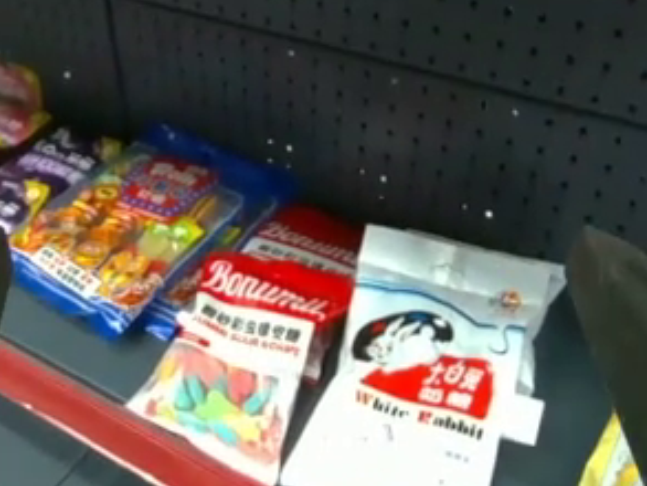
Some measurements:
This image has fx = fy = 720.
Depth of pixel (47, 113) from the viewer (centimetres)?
Roughly 84.0 cm.
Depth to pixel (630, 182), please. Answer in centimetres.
Approximately 57.9 cm.
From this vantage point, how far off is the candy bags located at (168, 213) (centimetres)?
65.7 cm.
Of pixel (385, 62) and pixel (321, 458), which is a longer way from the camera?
Pixel (385, 62) sits farther back.
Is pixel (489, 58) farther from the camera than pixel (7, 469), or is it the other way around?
Pixel (7, 469).
